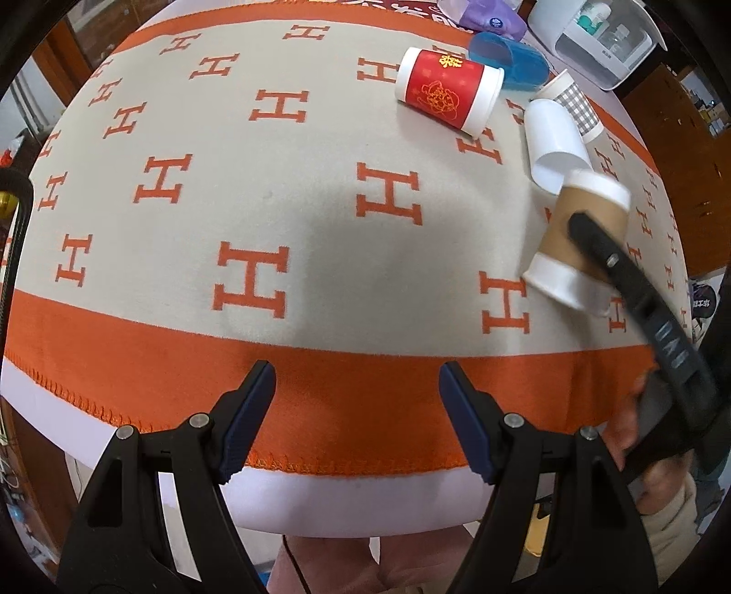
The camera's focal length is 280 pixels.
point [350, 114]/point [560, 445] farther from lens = point [350, 114]
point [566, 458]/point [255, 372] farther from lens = point [255, 372]
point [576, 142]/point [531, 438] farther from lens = point [576, 142]
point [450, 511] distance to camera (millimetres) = 152
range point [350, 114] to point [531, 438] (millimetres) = 241
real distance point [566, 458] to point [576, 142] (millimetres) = 253
